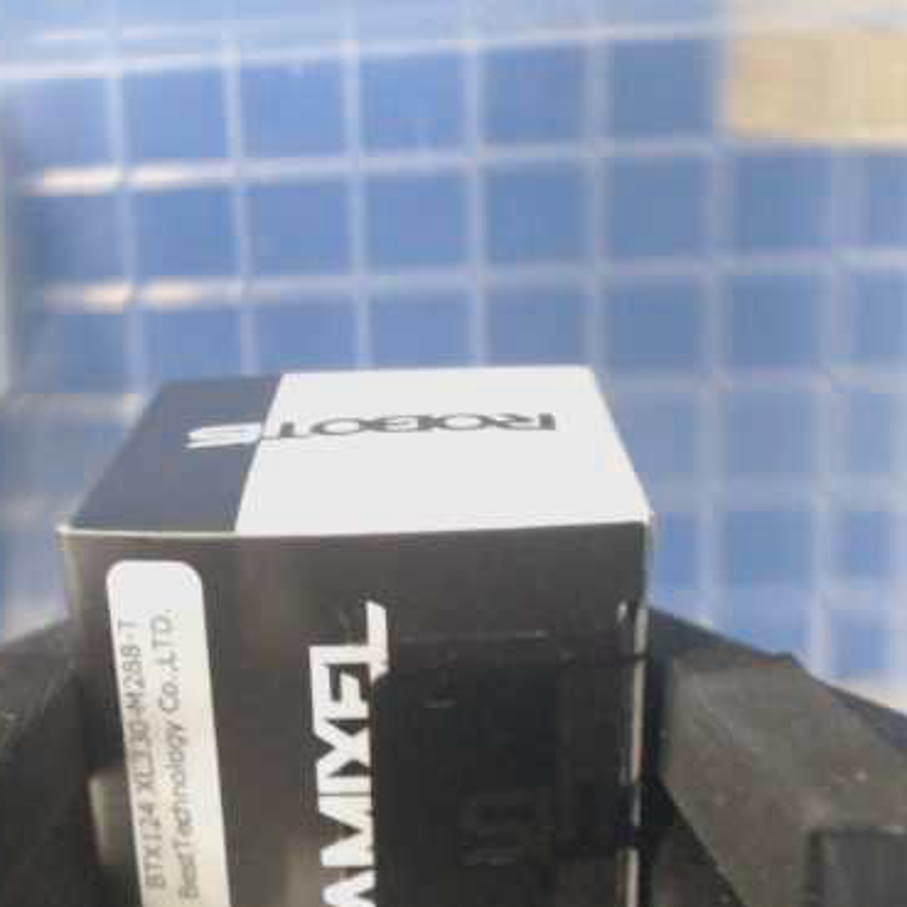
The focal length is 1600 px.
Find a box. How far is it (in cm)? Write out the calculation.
Position in the image: (360, 588)
Edge pixels: (97, 734), (637, 734)
Size in the image = 637 − 97 = 540 px
True size ≈ 4.4 cm
Distance = focal length × true size ÷ size in the image = 1600 × 4.4 ÷ 540 = 13.0 cm
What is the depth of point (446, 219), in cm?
29.8
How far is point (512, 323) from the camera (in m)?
0.303
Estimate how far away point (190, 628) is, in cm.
12.6
